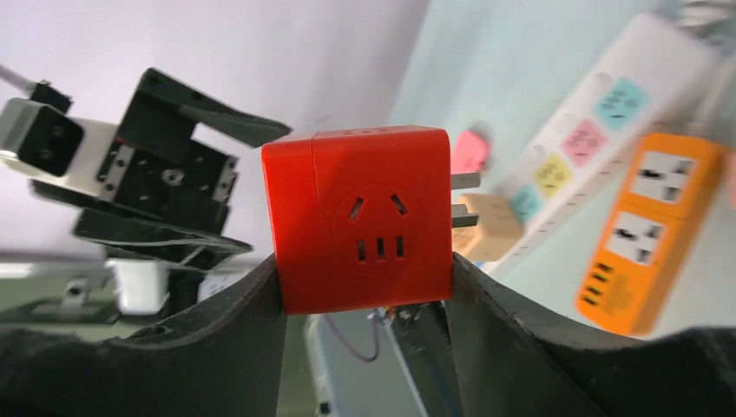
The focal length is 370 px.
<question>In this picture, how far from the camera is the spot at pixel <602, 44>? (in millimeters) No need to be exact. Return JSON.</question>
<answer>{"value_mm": 357}</answer>
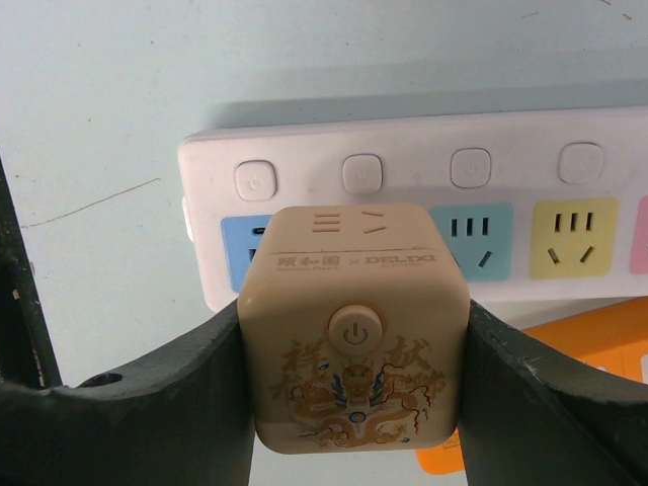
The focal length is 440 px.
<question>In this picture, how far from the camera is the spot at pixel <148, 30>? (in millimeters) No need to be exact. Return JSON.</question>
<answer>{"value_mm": 189}</answer>
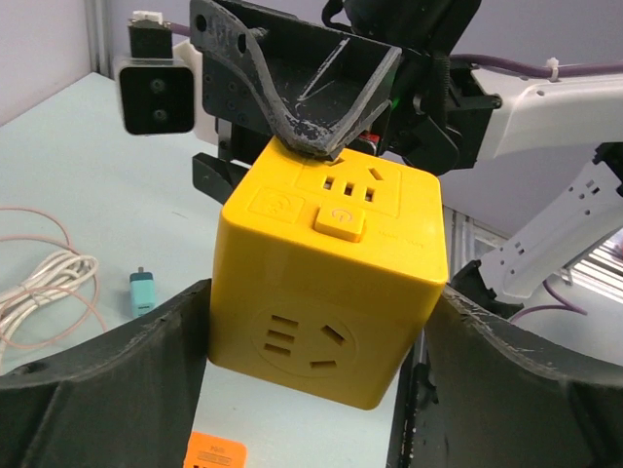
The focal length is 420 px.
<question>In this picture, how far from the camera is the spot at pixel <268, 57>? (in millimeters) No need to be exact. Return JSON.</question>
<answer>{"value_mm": 187}</answer>
